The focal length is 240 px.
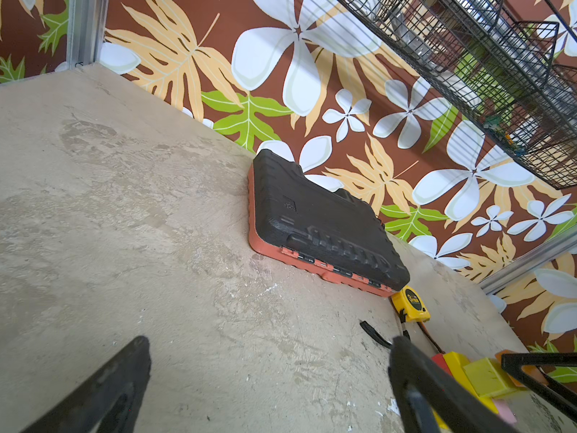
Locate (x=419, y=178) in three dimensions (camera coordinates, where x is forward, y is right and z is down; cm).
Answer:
(61.8, 31.6, -8.8)

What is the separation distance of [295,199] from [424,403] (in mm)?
276

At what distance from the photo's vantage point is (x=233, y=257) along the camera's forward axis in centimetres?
28.7

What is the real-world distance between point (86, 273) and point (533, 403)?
2.372 feet

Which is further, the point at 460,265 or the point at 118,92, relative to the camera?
the point at 460,265

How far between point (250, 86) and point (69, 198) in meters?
0.375

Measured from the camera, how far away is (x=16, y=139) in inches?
8.73

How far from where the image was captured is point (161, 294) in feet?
0.688

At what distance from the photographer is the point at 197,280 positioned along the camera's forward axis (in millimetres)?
240

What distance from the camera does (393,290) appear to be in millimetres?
397

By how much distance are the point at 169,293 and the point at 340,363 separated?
0.199m

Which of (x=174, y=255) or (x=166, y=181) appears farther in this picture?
(x=166, y=181)

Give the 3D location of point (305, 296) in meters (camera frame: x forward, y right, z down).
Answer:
(0.316, 0.020, 0.097)

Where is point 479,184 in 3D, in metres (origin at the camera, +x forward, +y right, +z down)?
(0.635, 0.468, -0.075)

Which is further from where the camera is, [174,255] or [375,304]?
[375,304]

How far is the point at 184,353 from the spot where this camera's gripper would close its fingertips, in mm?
134

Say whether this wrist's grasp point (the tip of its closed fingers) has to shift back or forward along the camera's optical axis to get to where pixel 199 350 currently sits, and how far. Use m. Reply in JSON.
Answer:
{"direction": "forward", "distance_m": 0.105}

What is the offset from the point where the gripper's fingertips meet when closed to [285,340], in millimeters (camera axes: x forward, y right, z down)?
(160, 4, 71)

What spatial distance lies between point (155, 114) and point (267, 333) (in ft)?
1.233

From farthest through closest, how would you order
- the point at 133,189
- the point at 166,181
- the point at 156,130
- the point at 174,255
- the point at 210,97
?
1. the point at 210,97
2. the point at 156,130
3. the point at 166,181
4. the point at 133,189
5. the point at 174,255

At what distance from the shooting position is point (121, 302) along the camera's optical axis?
0.613ft

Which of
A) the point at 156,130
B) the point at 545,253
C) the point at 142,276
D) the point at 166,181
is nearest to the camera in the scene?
the point at 142,276

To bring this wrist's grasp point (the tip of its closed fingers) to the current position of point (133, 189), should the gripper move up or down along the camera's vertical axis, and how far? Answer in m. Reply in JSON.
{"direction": "up", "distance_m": 0.079}

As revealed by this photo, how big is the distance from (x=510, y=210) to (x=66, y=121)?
95.0 centimetres

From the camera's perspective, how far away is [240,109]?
506 millimetres

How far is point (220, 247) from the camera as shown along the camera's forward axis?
28.7 centimetres

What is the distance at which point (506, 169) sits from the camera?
613 millimetres
